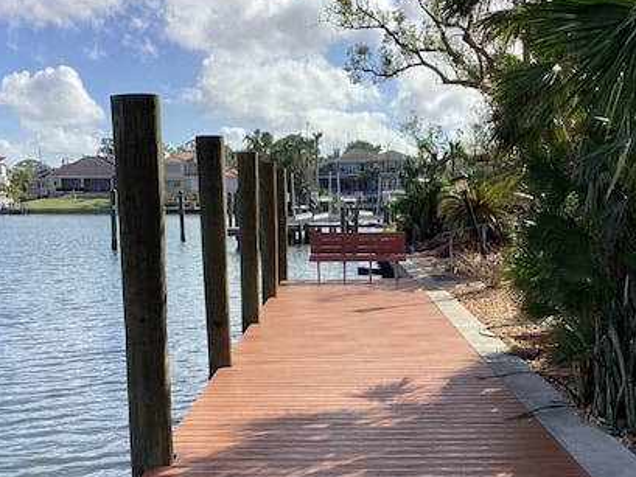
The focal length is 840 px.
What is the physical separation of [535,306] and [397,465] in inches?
102

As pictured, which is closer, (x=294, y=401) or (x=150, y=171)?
(x=150, y=171)

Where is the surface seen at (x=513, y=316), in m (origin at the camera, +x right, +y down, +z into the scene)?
(2.67, 1.06, 11.33)

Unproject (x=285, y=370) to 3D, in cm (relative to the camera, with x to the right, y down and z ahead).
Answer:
(-31, 126, 798)

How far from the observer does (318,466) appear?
498 cm

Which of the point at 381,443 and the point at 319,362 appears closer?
the point at 381,443

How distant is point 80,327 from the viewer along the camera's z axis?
14992 mm

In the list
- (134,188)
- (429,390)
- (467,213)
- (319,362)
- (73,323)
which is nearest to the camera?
(134,188)

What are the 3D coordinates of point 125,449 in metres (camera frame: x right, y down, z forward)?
(-1.68, 1.84, 7.28)

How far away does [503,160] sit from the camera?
418 inches

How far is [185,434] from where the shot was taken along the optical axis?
5749 millimetres

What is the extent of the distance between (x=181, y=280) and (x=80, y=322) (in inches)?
327

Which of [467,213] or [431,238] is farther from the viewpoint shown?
[431,238]

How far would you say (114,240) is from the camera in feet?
133

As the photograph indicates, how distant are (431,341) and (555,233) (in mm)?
3493

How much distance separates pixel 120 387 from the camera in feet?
31.9

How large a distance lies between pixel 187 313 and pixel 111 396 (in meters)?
6.72

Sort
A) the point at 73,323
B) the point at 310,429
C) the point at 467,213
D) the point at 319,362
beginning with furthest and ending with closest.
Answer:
1. the point at 467,213
2. the point at 73,323
3. the point at 319,362
4. the point at 310,429

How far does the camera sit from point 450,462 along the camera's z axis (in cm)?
506

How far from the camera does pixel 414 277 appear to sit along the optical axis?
17.5 meters

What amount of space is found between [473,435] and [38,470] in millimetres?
3591

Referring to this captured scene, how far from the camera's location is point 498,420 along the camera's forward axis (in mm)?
6045

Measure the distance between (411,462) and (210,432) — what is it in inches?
58.5
